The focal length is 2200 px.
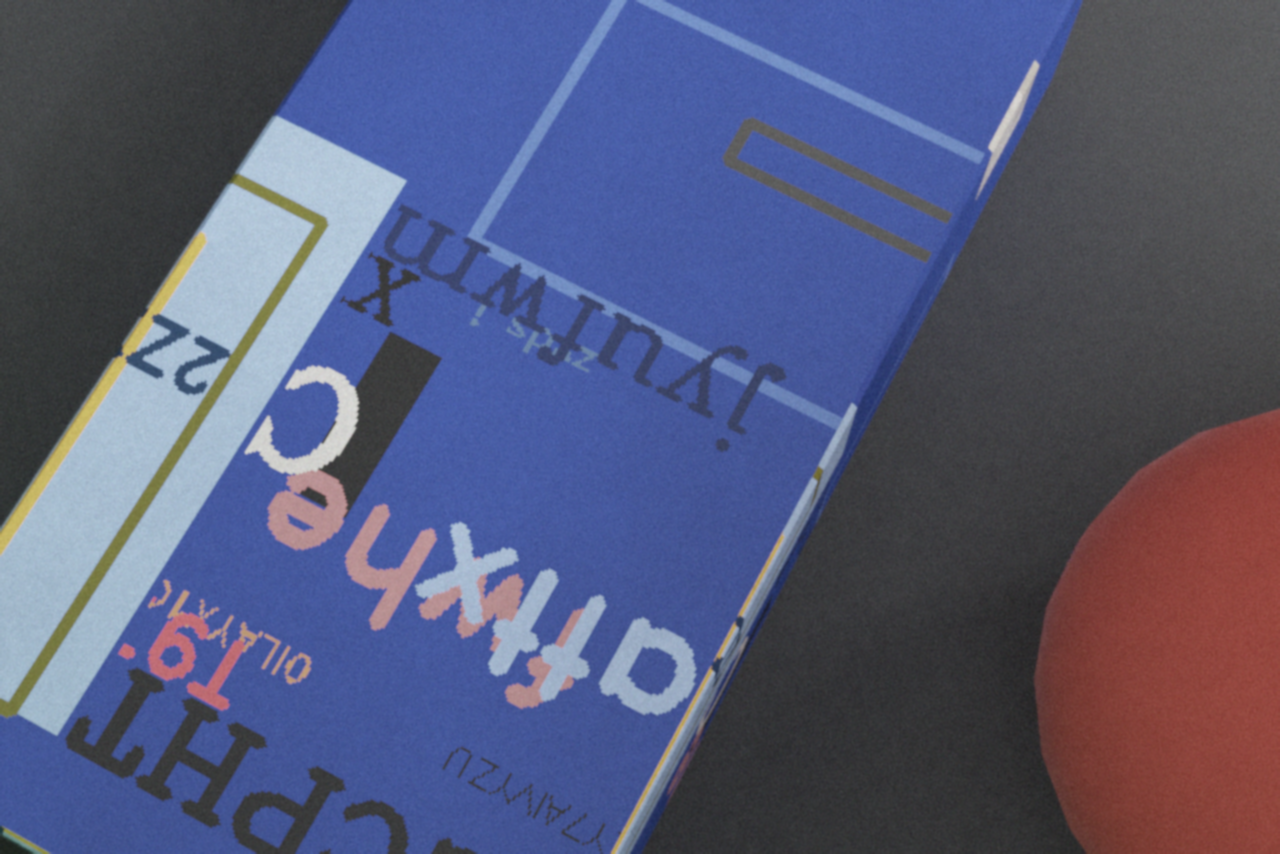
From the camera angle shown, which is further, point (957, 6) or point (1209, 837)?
point (957, 6)

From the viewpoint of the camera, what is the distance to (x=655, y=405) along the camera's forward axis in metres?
0.279

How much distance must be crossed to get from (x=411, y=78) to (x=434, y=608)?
0.073m

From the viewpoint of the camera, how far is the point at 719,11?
298mm

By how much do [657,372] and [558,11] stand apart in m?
0.054

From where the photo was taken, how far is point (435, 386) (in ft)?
0.917

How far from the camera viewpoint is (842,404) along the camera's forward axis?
27.9 cm

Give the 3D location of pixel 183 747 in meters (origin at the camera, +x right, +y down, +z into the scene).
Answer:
(-0.055, 0.038, 0.264)

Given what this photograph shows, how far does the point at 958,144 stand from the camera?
292mm

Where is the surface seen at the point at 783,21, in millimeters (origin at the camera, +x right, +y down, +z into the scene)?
(19, -55, 298)

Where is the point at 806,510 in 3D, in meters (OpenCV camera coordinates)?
(0.021, 0.011, 0.284)

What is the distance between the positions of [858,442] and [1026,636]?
37 millimetres

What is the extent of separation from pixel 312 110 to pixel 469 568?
0.067 metres

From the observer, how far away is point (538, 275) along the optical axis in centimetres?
28.5

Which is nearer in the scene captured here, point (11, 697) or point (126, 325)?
point (11, 697)

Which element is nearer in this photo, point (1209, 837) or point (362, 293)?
point (1209, 837)

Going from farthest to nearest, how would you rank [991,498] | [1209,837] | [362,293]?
1. [991,498]
2. [362,293]
3. [1209,837]

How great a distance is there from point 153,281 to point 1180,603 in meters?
0.161

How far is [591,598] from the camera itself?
27.1cm

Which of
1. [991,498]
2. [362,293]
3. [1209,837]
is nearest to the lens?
[1209,837]

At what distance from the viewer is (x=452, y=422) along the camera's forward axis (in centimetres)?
27.8

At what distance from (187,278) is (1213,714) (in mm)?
138

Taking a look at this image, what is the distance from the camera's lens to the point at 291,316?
0.283m
